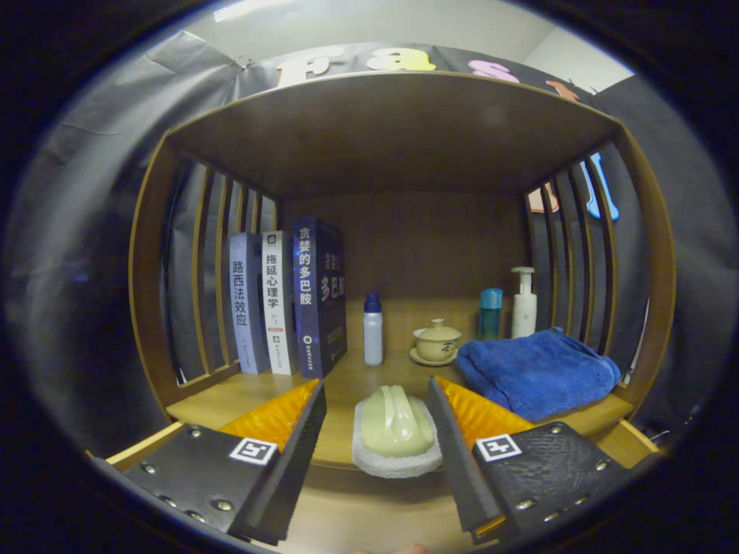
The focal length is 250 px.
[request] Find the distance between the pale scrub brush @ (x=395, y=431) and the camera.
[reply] approximately 15.1 cm
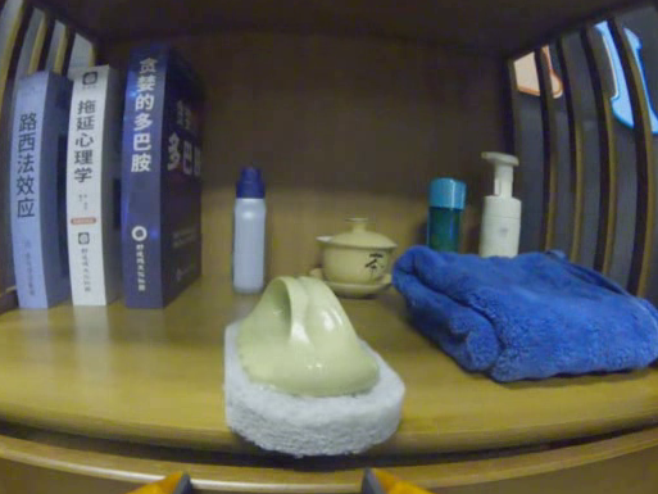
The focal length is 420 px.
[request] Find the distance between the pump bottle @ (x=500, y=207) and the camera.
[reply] approximately 43.5 cm
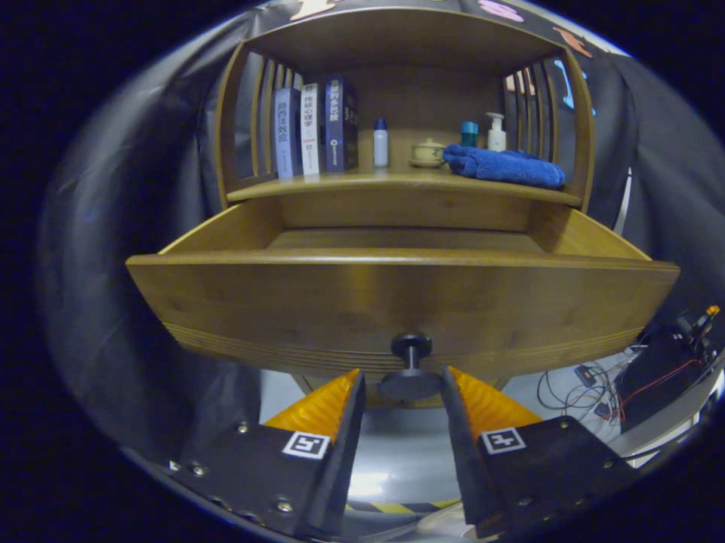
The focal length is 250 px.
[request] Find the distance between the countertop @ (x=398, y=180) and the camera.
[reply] approximately 28.1 cm
